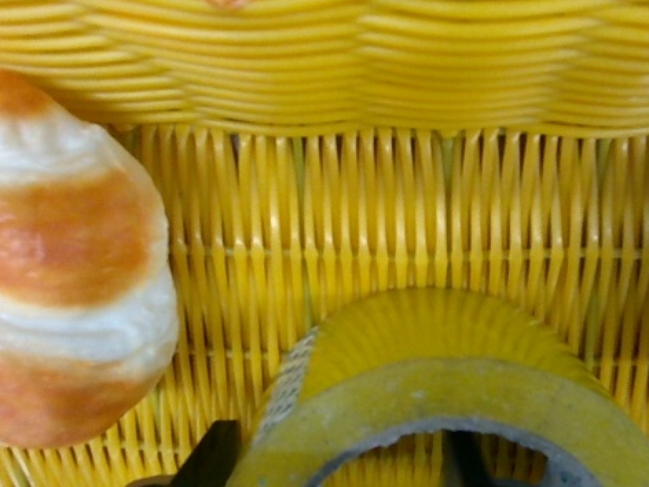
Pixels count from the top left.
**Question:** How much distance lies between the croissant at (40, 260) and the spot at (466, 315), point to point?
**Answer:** Around 9.5 cm

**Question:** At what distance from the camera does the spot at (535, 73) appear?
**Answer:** Around 11.3 cm

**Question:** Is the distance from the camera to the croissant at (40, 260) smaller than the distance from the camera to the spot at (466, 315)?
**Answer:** Yes

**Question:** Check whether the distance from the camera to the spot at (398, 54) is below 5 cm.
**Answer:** No

